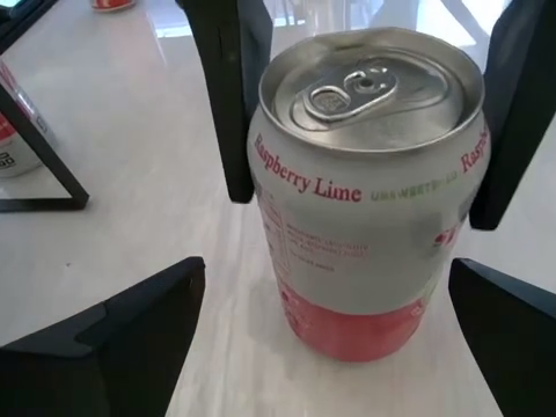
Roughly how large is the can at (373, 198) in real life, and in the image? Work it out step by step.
Real size ≈ 12.1 cm
Endpoints: (356, 31), (389, 352)
Apparent size = √((389 - 356)² + (352 - 31)²) = 323 px
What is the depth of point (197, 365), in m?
0.177
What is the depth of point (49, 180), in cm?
27.1
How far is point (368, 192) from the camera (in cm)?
9.1
